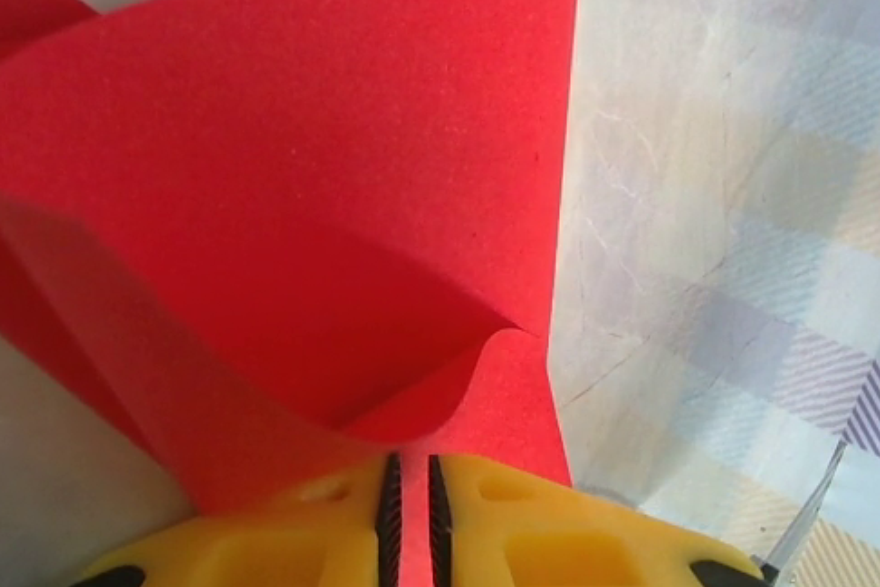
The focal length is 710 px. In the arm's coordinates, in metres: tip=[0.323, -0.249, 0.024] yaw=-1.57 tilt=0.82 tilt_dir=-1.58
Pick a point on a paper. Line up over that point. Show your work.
Paper: at (292, 182)
Spot straight below the gripper: (392, 473)
Offset right in the image ≈ -0.011 m
Offset up in the image ≈ 0.045 m
Image right, in the arm's axes = (cos(yaw), sin(yaw)) = (cos(-1.57), sin(-1.57)) = (0.001, -1.000)
Image up, in the arm's axes = (-sin(yaw), cos(yaw)) = (1.000, 0.001)
Move = offset right × image right + offset up × image up = -0.011 × (0.001, -1.000) + 0.045 × (1.000, 0.001) = (0.045, 0.011) m
New position = tip + move = (0.323, -0.249) + (0.045, 0.011) = (0.368, -0.238) m
Distance to move = √(0.045² + 0.011²) = 0.046 m
Lined up before the move (within 0.02 m)? 0.046 ≥ 0.02, so no
